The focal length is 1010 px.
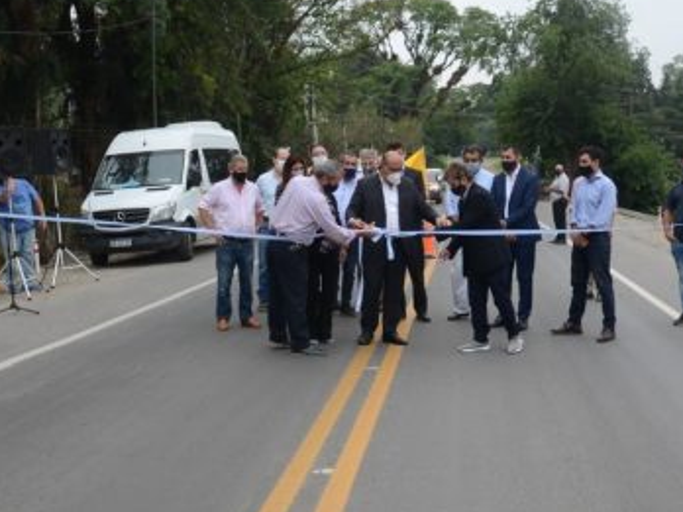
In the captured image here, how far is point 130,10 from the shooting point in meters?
25.4

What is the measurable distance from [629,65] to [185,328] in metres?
54.7

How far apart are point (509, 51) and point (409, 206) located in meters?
64.3

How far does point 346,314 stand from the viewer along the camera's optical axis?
11908 millimetres

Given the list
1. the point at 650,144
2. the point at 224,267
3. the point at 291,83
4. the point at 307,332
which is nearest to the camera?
the point at 307,332

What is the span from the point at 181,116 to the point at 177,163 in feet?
41.0

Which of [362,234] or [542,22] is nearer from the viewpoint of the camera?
[362,234]

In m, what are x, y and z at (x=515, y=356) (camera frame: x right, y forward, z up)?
(1.58, 9.19, -0.91)

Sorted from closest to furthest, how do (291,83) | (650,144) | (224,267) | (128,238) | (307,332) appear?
1. (307,332)
2. (224,267)
3. (128,238)
4. (291,83)
5. (650,144)

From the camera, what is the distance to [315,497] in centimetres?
526

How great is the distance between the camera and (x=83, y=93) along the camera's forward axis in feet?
97.6

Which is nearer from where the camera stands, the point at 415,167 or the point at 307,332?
the point at 307,332

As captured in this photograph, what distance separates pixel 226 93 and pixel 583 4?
34173 mm

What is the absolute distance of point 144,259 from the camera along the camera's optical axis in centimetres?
2098

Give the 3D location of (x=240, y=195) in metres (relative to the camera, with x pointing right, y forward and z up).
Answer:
(-1.11, 11.19, 0.67)

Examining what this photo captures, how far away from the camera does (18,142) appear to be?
15171 millimetres

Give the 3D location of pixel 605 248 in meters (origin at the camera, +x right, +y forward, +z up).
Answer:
(2.67, 10.17, 0.08)

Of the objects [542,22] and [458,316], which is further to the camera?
[542,22]

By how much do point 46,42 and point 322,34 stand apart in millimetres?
19835

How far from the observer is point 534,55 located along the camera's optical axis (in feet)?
201

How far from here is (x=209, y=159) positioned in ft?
70.0

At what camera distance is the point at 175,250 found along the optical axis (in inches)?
820

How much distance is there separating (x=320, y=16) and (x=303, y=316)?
34.1 metres
